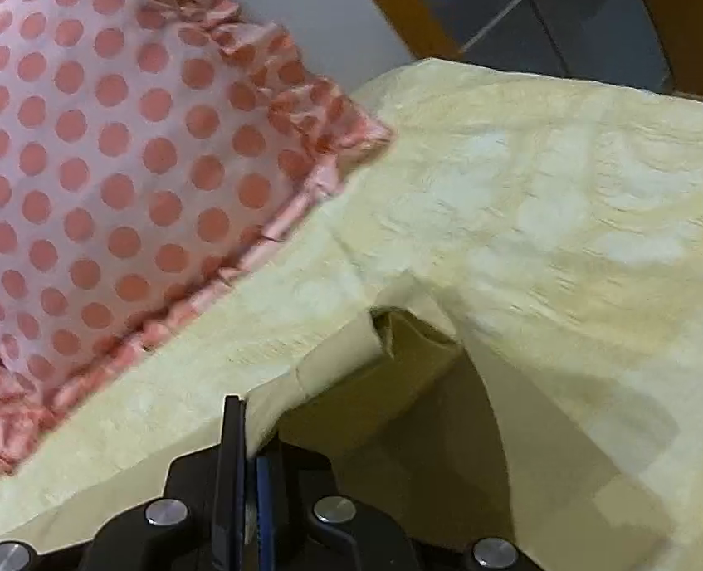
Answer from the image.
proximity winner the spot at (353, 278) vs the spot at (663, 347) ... the spot at (663, 347)
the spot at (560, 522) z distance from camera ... 13.5 centimetres
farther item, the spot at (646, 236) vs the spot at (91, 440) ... the spot at (91, 440)
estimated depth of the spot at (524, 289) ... 21.5 centimetres
